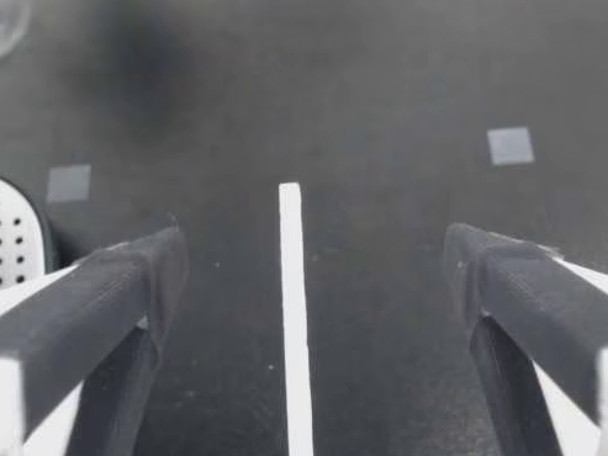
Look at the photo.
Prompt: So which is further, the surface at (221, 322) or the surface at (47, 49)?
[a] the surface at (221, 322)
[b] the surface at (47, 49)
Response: [b]

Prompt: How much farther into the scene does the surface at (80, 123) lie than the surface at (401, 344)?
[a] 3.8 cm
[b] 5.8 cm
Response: [b]

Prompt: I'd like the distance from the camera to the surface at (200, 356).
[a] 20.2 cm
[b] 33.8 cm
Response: [b]

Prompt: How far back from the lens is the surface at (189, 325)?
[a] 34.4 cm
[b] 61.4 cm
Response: [a]

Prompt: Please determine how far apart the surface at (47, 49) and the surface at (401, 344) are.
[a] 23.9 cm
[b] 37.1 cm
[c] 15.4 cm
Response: [a]

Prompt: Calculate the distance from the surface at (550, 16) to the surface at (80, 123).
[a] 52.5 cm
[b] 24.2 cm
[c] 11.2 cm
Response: [b]

